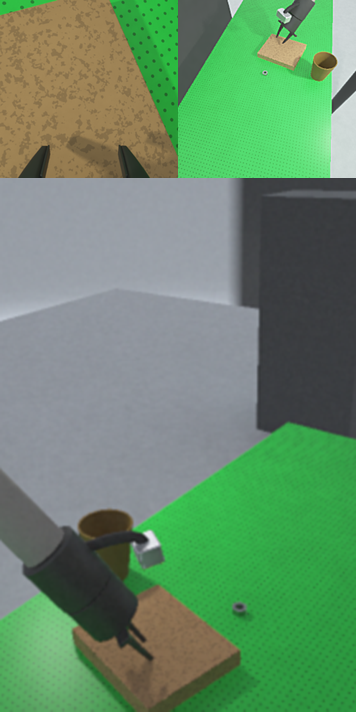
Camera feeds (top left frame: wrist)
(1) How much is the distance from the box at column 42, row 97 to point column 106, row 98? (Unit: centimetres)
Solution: ~4.2 cm
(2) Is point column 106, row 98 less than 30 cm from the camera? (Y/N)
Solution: Y
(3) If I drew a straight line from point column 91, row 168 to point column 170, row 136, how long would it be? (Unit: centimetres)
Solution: ~7.9 cm
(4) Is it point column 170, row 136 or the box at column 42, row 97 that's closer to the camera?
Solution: The box at column 42, row 97
